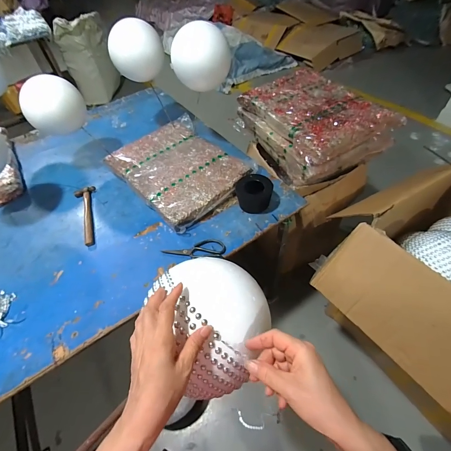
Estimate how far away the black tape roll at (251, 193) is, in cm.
87.6
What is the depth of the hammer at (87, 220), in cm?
91.3
